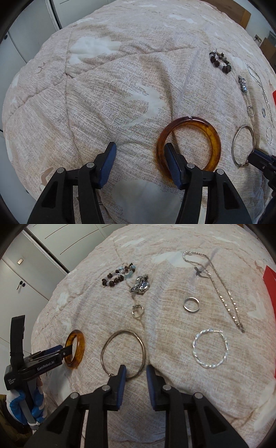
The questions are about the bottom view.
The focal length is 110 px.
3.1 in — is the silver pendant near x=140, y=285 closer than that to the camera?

nope

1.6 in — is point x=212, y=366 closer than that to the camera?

nope

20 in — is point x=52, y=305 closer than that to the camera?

yep

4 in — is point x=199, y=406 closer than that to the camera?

yep

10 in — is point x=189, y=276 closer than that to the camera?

yep

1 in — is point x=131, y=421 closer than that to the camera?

nope

